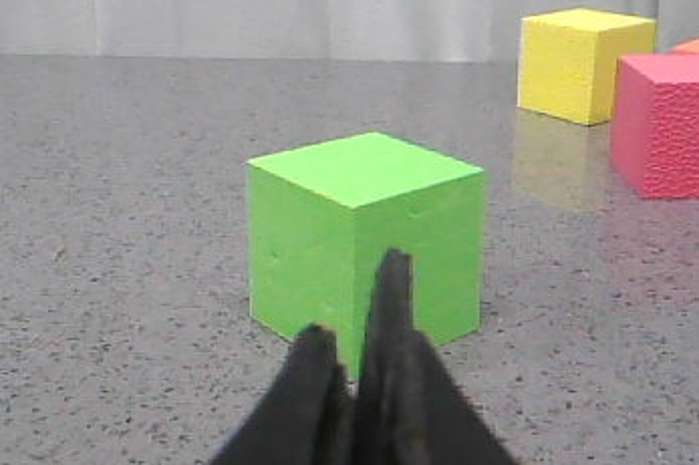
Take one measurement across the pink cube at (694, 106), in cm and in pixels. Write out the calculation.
True size: about 7.5 cm
Opposite edges: (694, 55), (694, 198)
Apparent size = 198 - 55 = 143 px
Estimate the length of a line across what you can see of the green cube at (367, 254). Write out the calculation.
True size: about 8.1 cm
Opposite edges: (250, 254), (480, 254)
Apparent size = 480 - 250 = 230 px
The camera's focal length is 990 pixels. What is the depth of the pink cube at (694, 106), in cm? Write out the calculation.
Distance = focal length * true size / apparent size = 990 * 7.5 / 143 = 51.9 cm
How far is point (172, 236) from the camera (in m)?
0.43
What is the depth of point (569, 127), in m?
0.61
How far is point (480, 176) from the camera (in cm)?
33.7
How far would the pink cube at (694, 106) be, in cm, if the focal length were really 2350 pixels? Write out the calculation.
Distance = focal length * true size / apparent size = 2350 * 7.5 / 143 = 123.3 cm
